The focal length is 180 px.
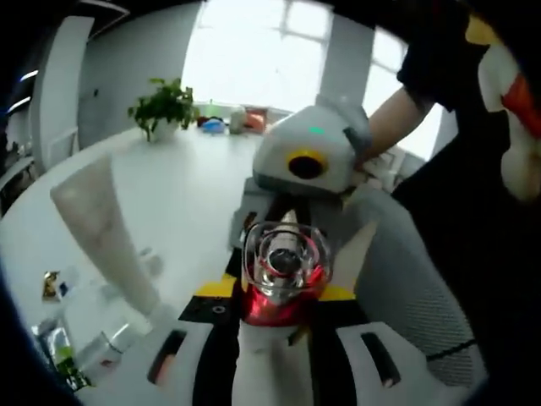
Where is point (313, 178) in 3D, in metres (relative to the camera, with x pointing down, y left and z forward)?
(-0.017, -0.028, 0.127)

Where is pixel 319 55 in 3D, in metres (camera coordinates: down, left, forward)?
(-1.862, -0.571, 1.663)

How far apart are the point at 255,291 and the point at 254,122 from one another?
4.274ft

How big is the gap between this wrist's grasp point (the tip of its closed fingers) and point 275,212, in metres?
0.053

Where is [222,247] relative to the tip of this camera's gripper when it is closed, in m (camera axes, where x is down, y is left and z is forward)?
(0.023, 0.083, 0.158)

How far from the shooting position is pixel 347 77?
1804mm

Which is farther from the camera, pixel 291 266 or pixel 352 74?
pixel 352 74

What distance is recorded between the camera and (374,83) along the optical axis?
181.5 cm

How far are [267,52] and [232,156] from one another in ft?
6.322

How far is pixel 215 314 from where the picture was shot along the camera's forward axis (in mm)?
70

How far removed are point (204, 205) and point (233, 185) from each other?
118 mm

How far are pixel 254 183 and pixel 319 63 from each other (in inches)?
95.26

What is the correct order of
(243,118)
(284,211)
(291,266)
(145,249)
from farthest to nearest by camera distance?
(243,118)
(145,249)
(284,211)
(291,266)

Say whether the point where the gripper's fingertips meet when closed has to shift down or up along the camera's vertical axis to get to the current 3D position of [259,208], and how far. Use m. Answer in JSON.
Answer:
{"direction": "up", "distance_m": 0.046}

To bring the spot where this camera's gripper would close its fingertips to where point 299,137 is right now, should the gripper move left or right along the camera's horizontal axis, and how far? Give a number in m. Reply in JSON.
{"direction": "right", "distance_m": 0.018}

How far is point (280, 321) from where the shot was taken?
86 millimetres

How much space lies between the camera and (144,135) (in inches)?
32.44

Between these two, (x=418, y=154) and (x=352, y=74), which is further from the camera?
(x=418, y=154)

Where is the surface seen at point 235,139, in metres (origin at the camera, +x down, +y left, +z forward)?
(-0.341, 0.215, 0.927)

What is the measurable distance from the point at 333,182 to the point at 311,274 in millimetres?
70

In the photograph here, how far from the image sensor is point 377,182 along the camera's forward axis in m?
2.196

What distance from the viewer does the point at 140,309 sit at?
0.121 meters

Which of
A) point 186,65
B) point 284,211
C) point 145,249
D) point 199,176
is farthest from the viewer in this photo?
point 186,65

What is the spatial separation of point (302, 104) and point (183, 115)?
176.4cm

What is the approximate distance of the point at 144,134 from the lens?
0.865 meters

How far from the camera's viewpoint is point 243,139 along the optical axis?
972 mm
